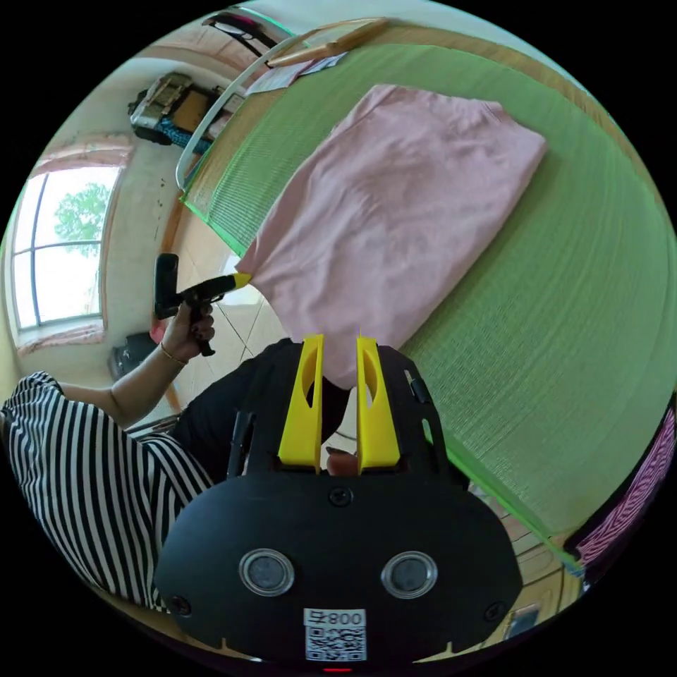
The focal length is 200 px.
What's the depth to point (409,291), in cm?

23.4 cm.

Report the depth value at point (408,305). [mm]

237 mm.

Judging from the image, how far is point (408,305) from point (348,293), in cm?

8.3 cm.

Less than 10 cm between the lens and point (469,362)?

No.

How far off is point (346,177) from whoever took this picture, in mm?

240 mm.

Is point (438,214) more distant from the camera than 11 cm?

Yes.

